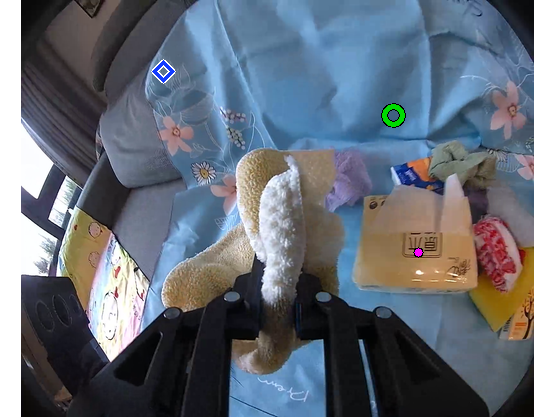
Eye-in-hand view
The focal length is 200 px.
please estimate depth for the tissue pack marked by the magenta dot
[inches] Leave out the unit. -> 5.0
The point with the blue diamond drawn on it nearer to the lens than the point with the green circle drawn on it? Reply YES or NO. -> NO
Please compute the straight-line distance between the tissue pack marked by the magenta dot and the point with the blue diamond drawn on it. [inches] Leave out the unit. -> 18.5
